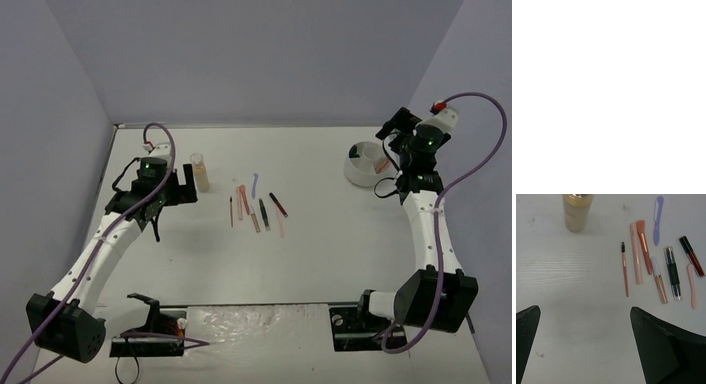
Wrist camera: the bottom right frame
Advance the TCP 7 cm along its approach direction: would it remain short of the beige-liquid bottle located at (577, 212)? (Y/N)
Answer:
Y
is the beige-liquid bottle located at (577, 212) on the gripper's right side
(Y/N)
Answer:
N
